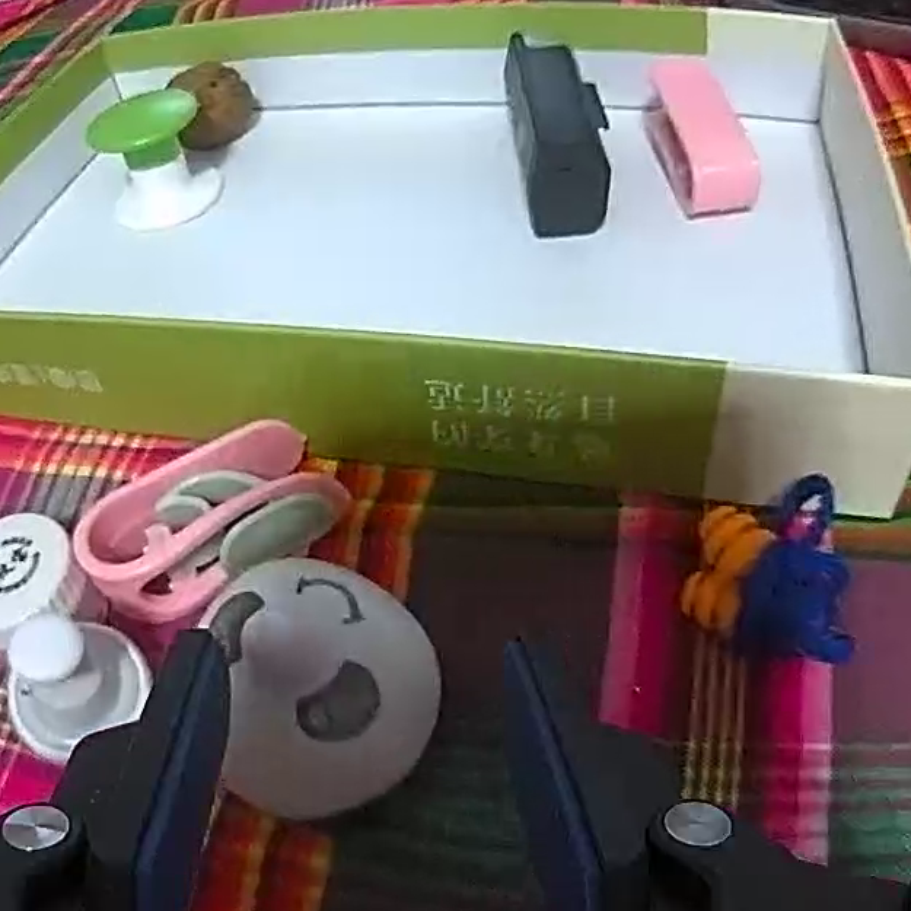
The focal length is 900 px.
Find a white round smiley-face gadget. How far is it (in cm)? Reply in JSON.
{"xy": [325, 704], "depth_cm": 12.5}
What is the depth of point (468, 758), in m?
0.14
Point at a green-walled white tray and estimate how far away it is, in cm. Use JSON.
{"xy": [302, 408], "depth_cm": 16.9}
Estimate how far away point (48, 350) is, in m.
0.18
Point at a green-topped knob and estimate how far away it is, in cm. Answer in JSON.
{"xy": [152, 152], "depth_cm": 24.1}
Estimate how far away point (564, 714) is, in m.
0.10
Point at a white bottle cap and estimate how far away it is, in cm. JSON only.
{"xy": [13, 575], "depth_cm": 15.4}
